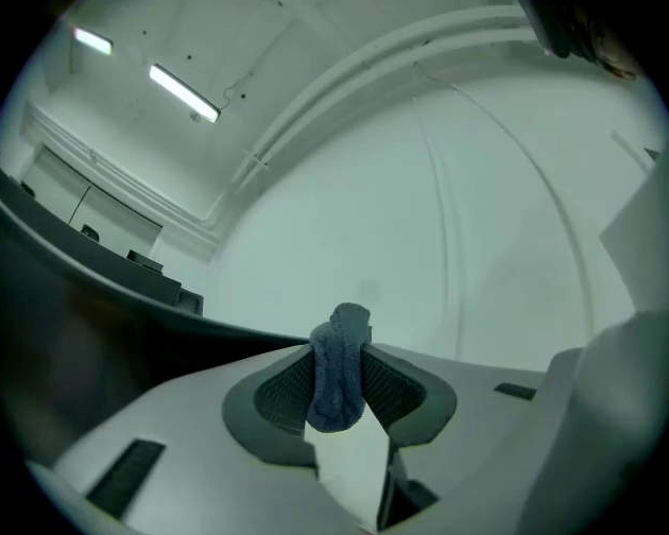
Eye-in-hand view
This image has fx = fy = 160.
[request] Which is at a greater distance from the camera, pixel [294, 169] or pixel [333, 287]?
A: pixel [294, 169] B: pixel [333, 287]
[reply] A
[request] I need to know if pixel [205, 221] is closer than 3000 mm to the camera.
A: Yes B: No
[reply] A
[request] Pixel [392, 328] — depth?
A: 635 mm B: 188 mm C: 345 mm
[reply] C
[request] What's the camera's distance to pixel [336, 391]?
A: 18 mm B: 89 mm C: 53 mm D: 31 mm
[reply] B
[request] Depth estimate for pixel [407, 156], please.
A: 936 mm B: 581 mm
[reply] B
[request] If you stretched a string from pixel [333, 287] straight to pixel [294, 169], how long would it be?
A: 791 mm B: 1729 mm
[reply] B
